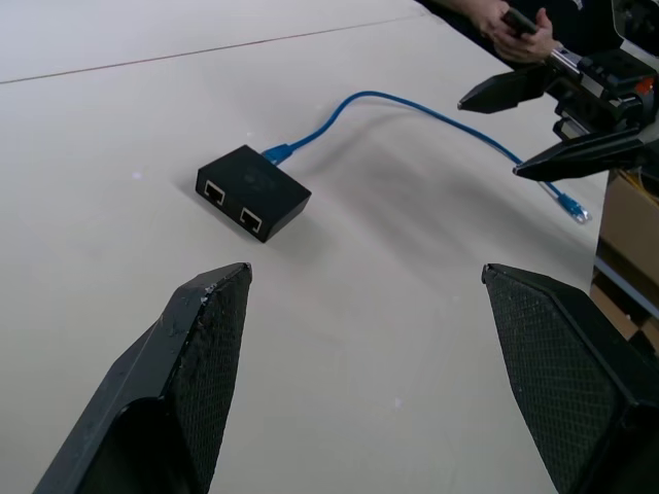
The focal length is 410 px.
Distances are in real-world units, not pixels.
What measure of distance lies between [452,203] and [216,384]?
11.01 inches

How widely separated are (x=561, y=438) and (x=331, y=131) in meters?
0.282

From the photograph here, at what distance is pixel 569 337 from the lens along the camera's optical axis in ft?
0.219

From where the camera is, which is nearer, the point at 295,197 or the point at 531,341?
the point at 531,341

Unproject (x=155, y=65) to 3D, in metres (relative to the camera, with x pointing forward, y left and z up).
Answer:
(0.285, 0.123, 0.131)

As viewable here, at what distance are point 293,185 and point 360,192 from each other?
0.055 m

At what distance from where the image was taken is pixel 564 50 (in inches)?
9.88

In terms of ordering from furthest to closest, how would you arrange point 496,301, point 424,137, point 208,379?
point 424,137 → point 496,301 → point 208,379

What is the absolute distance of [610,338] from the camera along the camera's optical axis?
6.4cm

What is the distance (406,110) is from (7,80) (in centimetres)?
30.9

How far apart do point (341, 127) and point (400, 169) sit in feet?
0.190

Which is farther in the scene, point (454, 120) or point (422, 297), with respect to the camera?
point (454, 120)

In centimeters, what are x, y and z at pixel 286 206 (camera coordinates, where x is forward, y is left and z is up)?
(23.3, 2.4, 2.5)

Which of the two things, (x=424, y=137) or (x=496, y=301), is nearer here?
(x=496, y=301)

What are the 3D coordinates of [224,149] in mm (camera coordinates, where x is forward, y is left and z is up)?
(257, 66, 63)

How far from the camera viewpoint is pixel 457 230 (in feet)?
0.987

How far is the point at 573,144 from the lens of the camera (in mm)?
225

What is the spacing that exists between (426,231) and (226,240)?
0.142 metres

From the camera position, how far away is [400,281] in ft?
0.800

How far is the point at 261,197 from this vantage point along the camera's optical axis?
8.96 inches

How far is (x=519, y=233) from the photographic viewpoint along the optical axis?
1.093 feet

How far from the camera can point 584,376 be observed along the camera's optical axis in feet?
0.207

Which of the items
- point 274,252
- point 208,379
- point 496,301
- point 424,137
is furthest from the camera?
point 424,137
